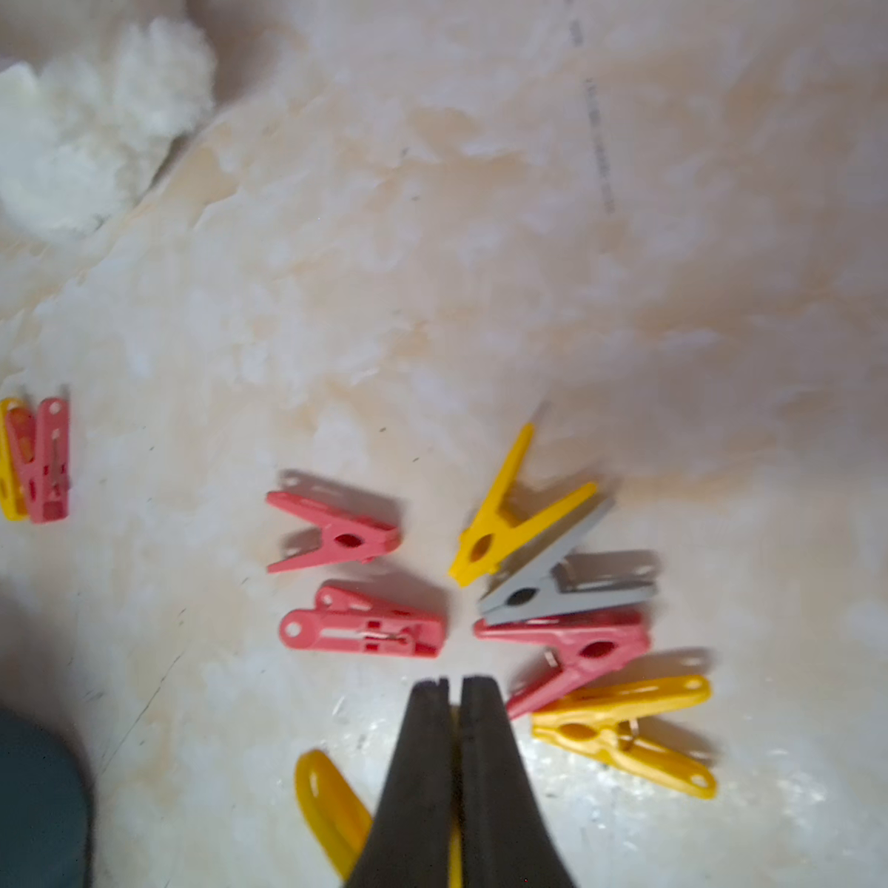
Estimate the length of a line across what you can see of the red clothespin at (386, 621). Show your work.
Actual size: about 5.4 cm
Endpoints: (286, 614), (444, 625)
Apparent size = sqrt((444 - 286)^2 + (625 - 614)^2) = 158 px
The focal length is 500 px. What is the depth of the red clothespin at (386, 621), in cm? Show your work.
Distance from the camera = focal length * actual size / apparent size = 500 * 5.4 / 158 = 17.1 cm
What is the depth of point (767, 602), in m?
0.150
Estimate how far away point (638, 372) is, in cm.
16.2
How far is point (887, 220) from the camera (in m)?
0.141
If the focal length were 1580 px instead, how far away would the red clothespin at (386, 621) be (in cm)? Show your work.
Distance from the camera = focal length * actual size / apparent size = 1580 * 5.4 / 158 = 54.0 cm
